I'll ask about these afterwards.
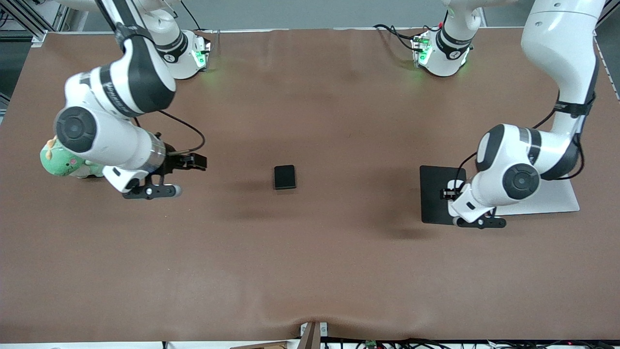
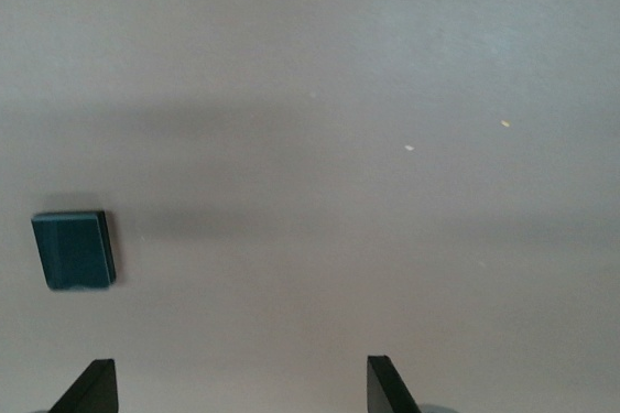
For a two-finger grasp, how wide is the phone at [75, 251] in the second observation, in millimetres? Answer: Approximately 75 millimeters
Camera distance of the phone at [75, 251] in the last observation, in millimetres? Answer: Approximately 427 millimeters
